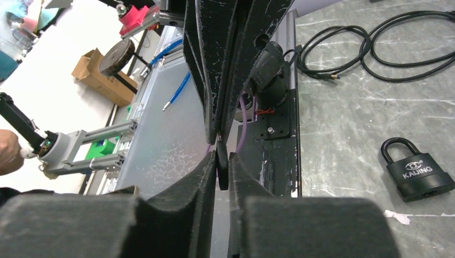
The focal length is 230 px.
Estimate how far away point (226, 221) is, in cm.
4.4
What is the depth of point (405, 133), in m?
0.346
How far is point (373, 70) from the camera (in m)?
0.427
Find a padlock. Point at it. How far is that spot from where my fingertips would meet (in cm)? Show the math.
Where the fingertips would meet: at (222, 157), depth ≈ 14.9 cm
Padlock: at (422, 181), depth ≈ 28.3 cm
Ahead = object depth − fingertip depth = 28.3 − 14.9 = 13.4 cm
Right of the fingertips ≈ 24.0 cm
Down from the fingertips ≈ 4.7 cm
Straight-line distance = √(ahead² + right² + down²) = √(13.4² + 24.0² + 4.7²) = 27.9 cm
